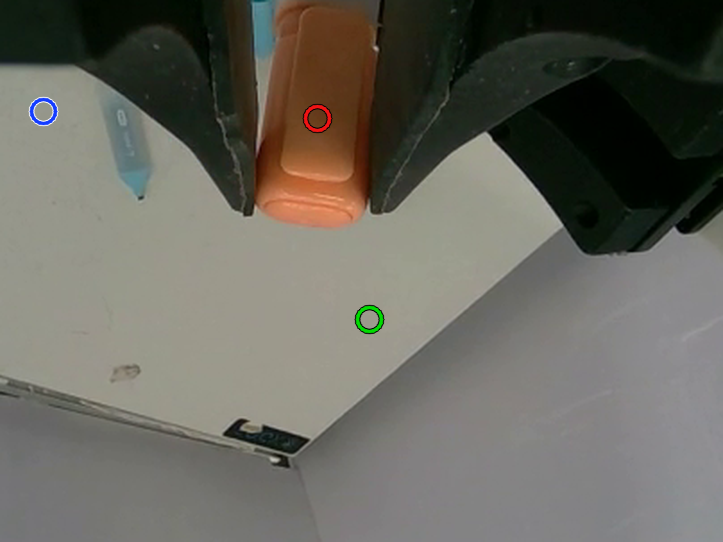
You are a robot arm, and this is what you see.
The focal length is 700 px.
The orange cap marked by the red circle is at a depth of 0.137 m.
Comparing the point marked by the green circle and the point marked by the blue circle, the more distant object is the point marked by the green circle.
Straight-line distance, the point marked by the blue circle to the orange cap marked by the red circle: 0.388 m.
